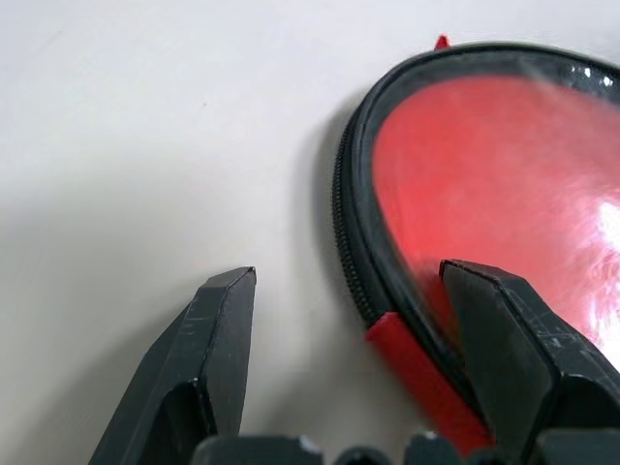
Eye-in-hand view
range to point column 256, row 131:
5.6 in
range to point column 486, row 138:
5.8 in
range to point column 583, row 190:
5.8 in
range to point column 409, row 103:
5.7 in
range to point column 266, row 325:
4.1 in
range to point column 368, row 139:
5.1 in
